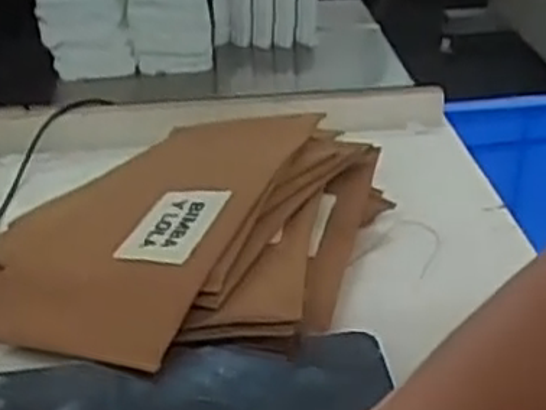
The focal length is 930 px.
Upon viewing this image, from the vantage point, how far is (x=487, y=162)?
0.805 m

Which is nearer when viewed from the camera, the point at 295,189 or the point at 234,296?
the point at 234,296

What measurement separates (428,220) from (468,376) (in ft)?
0.773

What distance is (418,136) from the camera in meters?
0.655

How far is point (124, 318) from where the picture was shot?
0.435 metres

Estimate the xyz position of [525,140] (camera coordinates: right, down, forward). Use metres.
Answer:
(0.222, -0.056, 0.801)

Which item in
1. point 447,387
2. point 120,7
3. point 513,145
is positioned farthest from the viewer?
point 120,7

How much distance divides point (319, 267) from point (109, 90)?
3.918ft

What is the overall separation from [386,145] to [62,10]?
3.477 feet

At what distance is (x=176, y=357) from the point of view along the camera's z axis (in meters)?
0.432

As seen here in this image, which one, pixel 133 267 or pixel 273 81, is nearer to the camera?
pixel 133 267

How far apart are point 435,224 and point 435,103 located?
155 mm

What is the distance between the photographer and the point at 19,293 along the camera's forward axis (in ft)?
1.508

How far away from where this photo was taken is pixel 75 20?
5.148 feet

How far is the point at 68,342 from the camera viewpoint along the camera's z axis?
43.4 centimetres

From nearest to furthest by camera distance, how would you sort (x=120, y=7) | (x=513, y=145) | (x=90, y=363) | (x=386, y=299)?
1. (x=90, y=363)
2. (x=386, y=299)
3. (x=513, y=145)
4. (x=120, y=7)

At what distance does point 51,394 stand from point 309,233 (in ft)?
0.513

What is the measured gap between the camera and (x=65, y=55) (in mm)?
1585

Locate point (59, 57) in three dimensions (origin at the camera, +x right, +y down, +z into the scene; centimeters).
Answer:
(-35.9, -25.1, 158.6)

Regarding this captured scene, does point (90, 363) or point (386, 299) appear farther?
point (386, 299)

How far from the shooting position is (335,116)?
0.662 meters

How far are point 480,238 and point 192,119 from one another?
0.233m

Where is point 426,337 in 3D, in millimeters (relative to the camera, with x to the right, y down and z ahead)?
(80, 69, 484)
